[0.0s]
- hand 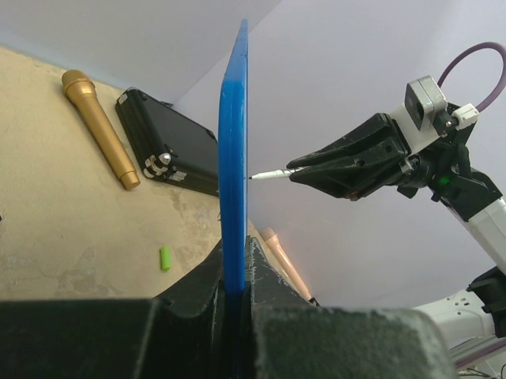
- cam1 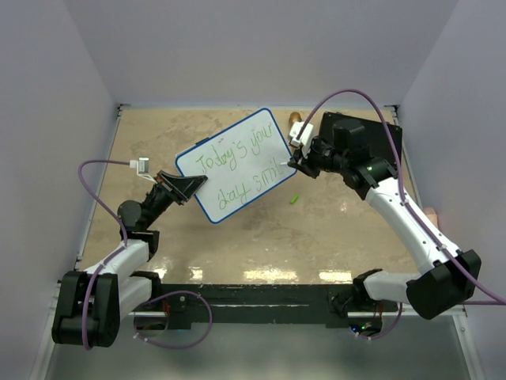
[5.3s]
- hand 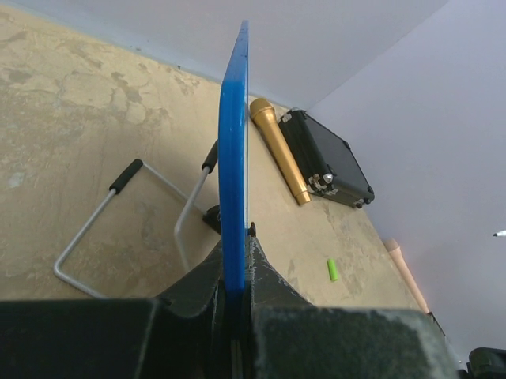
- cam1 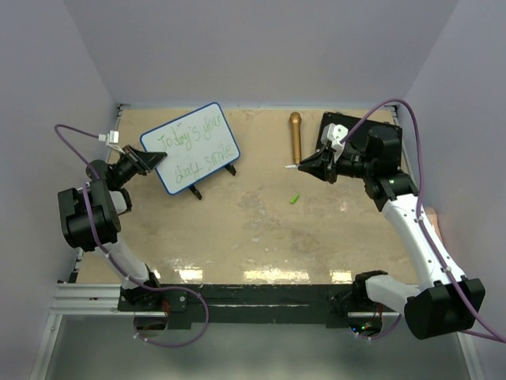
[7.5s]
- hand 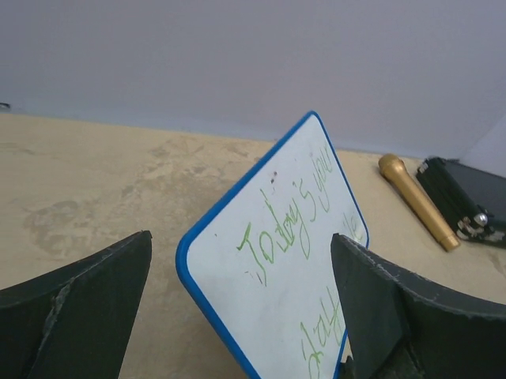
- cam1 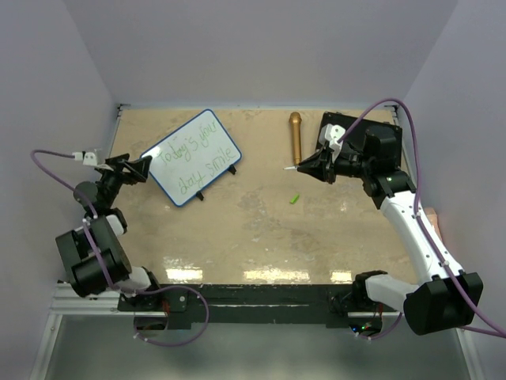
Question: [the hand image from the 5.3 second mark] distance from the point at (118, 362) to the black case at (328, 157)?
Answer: roughly 68.6 cm

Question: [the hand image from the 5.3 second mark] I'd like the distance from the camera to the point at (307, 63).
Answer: roughly 76.9 cm

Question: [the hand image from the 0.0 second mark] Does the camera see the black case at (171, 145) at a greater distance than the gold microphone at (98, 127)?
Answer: yes

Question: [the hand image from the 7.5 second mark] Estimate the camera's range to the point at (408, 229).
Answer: roughly 55.5 cm

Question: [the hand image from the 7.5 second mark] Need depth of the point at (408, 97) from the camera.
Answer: roughly 69.0 cm

